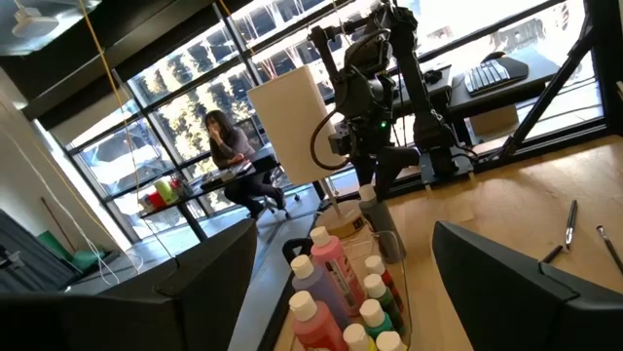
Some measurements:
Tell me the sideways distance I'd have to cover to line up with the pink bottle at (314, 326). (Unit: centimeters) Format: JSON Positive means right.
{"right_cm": -1.0}
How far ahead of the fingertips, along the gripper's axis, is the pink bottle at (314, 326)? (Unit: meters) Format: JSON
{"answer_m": 0.187}
